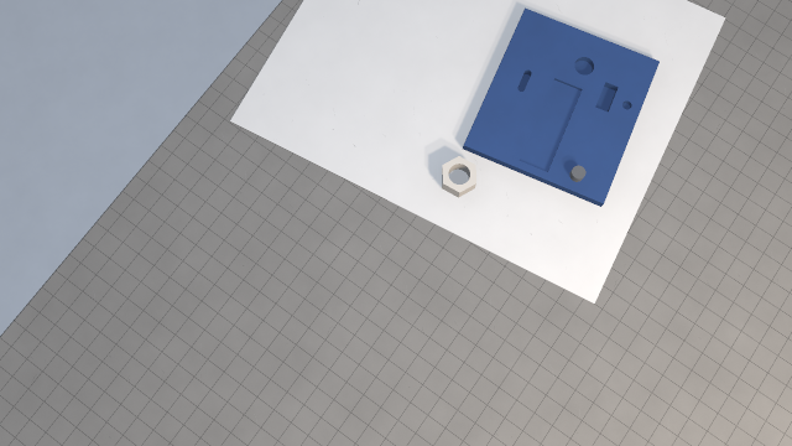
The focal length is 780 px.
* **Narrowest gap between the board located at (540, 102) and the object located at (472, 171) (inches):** 0.5
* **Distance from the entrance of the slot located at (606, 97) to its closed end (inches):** 0.4
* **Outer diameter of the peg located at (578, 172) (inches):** 0.5
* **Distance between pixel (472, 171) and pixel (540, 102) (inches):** 4.0
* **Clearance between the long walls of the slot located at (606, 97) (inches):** 0.5
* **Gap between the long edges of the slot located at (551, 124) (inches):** 1.2
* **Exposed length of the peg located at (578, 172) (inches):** 0.4
